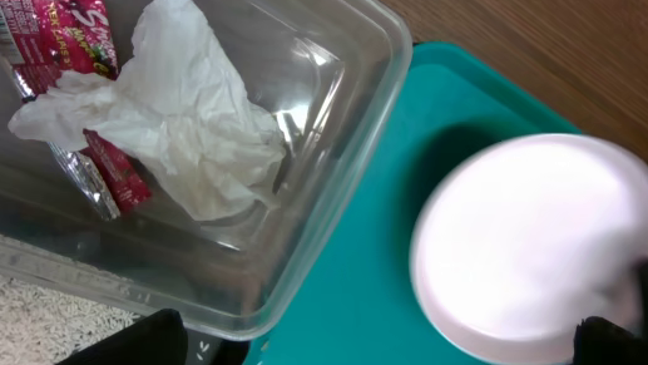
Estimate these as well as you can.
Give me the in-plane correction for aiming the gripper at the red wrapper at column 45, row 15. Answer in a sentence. To line the gripper up with the red wrapper at column 45, row 15, it should move 183 millimeters left and 60 millimeters up.
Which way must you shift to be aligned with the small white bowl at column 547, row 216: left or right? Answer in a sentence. Aligning the TCP with the small white bowl requires a shift to the right.
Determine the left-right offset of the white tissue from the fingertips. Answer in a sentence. Measured sideways from the fingers, the position of the white tissue is 122 millimeters left.
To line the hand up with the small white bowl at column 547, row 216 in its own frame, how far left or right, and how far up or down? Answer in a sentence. In the tool frame, pointing the fingers straight at the small white bowl at column 547, row 216 calls for a shift of 125 millimeters right and 82 millimeters down.
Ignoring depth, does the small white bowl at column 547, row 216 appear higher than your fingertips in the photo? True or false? True.
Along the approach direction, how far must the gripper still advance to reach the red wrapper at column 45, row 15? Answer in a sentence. The red wrapper at column 45, row 15 lies ahead of the gripper tips, along the gripper axis, by 167 millimeters.
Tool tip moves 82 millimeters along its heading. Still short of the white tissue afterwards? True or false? true
